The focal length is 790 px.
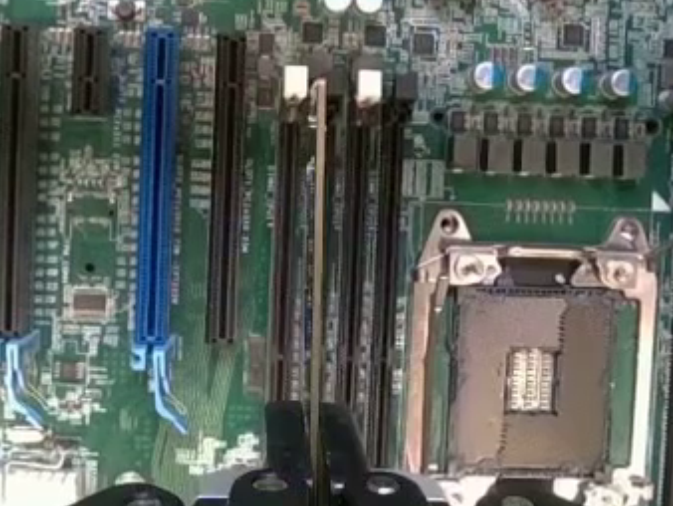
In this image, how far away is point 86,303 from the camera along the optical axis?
230 mm

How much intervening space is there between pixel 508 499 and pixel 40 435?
0.168 m

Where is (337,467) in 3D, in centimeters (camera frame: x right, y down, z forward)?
(0.0, 3.2, 12.2)

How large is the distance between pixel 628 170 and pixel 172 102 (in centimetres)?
13.8

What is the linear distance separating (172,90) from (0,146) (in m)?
0.053

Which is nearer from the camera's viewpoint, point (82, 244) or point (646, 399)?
point (82, 244)

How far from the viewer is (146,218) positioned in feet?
0.728

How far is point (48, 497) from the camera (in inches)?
9.07

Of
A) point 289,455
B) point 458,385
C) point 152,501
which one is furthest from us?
point 458,385

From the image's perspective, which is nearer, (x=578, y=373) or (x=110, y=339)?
(x=110, y=339)

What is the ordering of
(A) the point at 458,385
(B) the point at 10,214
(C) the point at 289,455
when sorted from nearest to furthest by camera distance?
1. (C) the point at 289,455
2. (B) the point at 10,214
3. (A) the point at 458,385

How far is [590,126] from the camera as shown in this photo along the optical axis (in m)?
0.246

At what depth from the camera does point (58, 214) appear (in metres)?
0.227

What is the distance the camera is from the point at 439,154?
9.49 inches

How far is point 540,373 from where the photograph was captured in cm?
25.2

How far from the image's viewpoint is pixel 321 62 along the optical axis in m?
0.231

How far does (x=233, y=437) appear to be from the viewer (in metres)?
0.241

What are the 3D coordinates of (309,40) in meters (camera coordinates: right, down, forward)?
(-0.008, -0.064, 0.231)

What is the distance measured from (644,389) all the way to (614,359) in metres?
0.014

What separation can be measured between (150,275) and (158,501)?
0.427 feet

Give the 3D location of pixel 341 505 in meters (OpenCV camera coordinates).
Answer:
(0.000, 0.034, 0.111)

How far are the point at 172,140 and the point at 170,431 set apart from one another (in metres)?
0.088

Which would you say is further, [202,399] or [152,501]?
[202,399]
